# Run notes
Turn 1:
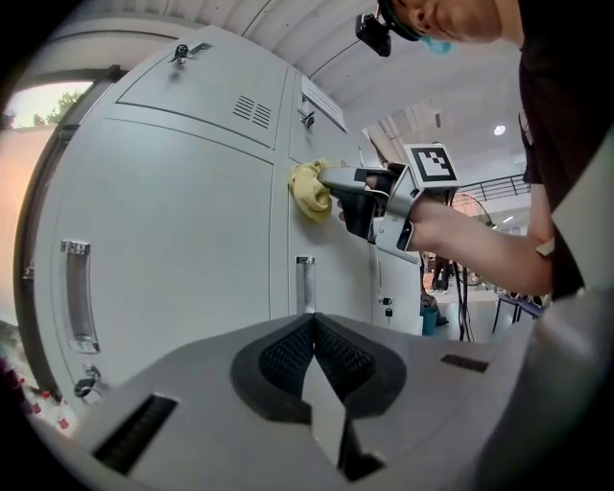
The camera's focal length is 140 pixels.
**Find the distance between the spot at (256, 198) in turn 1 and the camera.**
approx. 190 millimeters

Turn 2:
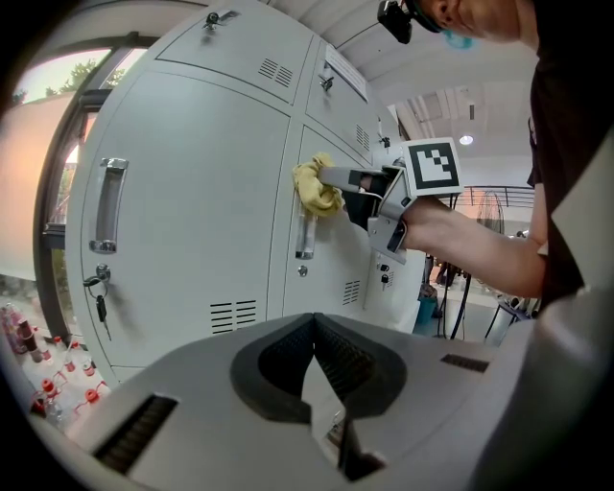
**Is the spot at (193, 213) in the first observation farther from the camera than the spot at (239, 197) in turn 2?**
no

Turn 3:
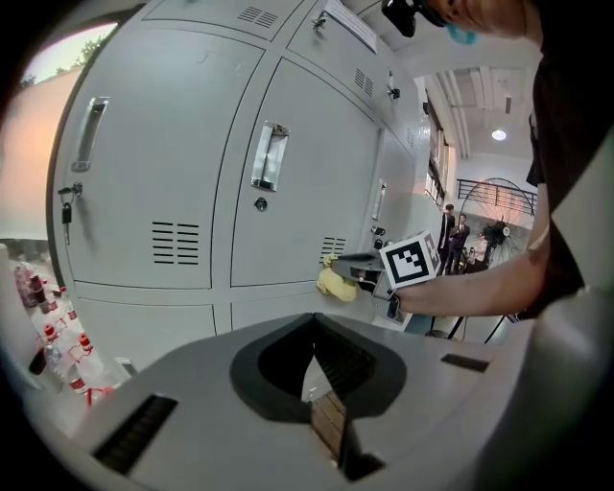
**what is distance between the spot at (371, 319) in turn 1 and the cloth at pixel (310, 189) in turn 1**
approx. 395 millimeters

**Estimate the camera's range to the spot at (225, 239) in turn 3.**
approx. 200 millimeters

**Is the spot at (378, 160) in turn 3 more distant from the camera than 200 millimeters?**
yes

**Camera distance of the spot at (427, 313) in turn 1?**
approx. 1416 millimeters

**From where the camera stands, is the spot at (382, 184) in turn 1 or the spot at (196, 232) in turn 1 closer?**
the spot at (196, 232) in turn 1

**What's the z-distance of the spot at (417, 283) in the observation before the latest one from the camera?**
approx. 863 millimeters

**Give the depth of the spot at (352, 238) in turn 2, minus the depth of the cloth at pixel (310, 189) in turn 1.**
158 millimeters

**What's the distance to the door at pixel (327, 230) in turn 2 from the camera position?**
approx. 294 millimeters

